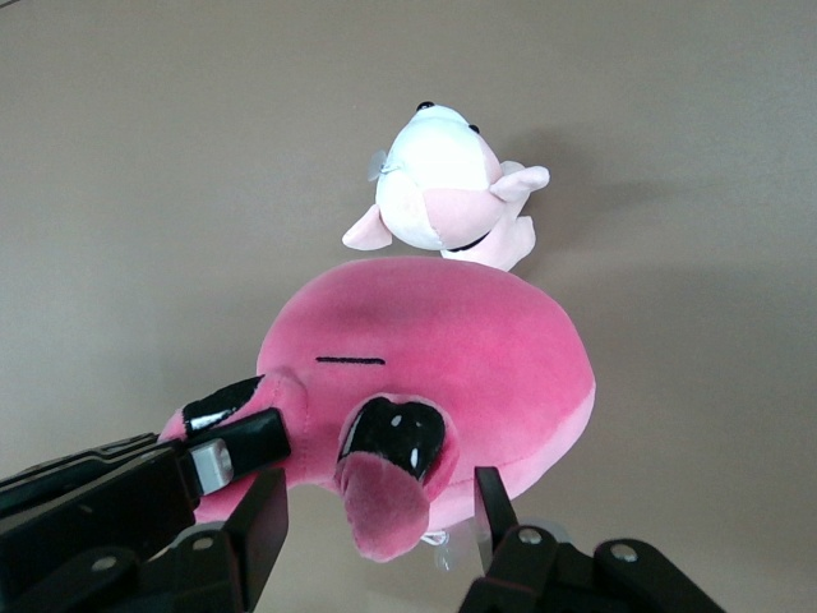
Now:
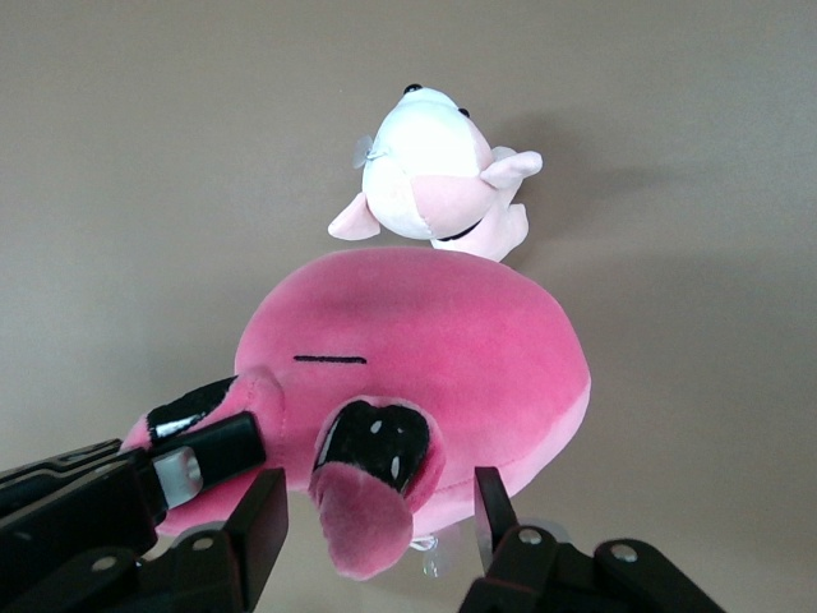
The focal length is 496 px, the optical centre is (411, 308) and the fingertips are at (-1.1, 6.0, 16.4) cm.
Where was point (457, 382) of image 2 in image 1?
[470, 383]
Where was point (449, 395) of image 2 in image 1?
[463, 394]
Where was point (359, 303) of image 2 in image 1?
[377, 308]
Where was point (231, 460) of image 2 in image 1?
[259, 452]
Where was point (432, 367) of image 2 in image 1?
[446, 368]
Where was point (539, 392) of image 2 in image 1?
[546, 394]
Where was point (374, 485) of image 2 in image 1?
[395, 472]
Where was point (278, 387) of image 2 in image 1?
[302, 386]
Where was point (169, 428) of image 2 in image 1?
[202, 421]
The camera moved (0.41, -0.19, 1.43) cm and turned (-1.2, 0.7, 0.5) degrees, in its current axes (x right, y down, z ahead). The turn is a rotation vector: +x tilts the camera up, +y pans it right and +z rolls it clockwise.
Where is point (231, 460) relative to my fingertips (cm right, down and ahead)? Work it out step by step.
In image 1: (259, 452)
Lens distortion: small
Corrected for the turn = (259, 452) rotated by (1.2, -0.7, -0.5) degrees = (254, 443)
Disparity in x = 254 − 231 = 23 px
Pixels from centre = 254 − 411 = -157 px
Depth = (focal length × move right − pixels from centre × move ahead) / disparity = (496 × 0.41 − (-157) × 1.43) / 23 = (203.36 − (-224.51)) / 23 = 427.87 / 23 = 18.6 cm
Right of the camera = (x − centre x) × depth / focal length = (231 − 411) × 18.6 / 496 = -6.8 cm
Down from the camera = (y − centre y) × depth / focal length = (460 − 308) × 18.6 / 496 = 5.7 cm
From the fingertips = (right, down, depth) − fingertips = (-6.8, 5.7, 18.6) − (-1.1, 6.0, 16.4) = (-5.7, -0.3, 2.2) cm
Between the fingers? no
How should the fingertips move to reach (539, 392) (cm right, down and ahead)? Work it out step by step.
In image 1: (546, 394)
Lens distortion: small
Corrected for the turn = (546, 394) rotated by (1.2, -0.7, -0.5) degrees = (540, 382)
Disparity in y = 382 − 392 = -10 px
Pixels from centre = 382 − 308 = 74 px
Depth = (focal length × move down − pixels from centre × move ahead) / disparity = (496 × (-0.19) − 74 × 1.43) / (-10) = (-94.24 − 105.82) / (-10) = -200.06 / (-10) = 20.0 cm
Right of the camera = (x − centre x) × depth / focal length = (539 − 411) × 20.0 / 496 = 5.2 cm
Down from the camera = (y − centre y) × depth / focal length = (392 − 308) × 20.0 / 496 = 3.4 cm
From the fingertips = (right, down, depth) − fingertips = (5.2, 3.4, 20.0) − (-1.1, 6.0, 16.4) = (6.3, -2.6, 3.6) cm
Between the fingers? no
